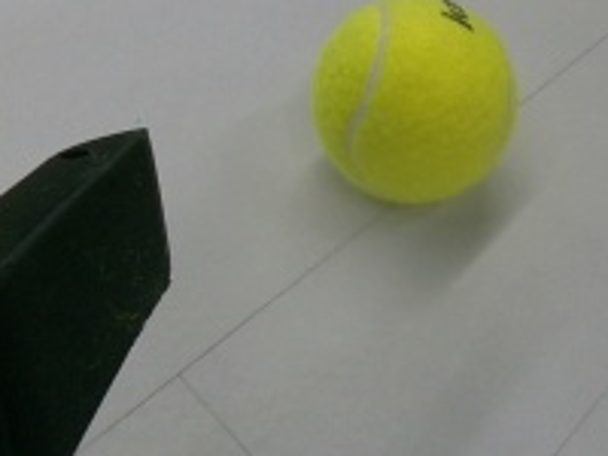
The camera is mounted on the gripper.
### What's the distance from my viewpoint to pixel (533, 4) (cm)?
approximately 29.2 cm

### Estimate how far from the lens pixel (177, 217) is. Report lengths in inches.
approximately 9.1 in

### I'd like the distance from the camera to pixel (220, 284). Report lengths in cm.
approximately 21.4 cm

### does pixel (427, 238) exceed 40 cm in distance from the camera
no

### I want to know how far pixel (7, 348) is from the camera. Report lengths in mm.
approximately 70 mm

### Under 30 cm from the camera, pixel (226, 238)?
yes

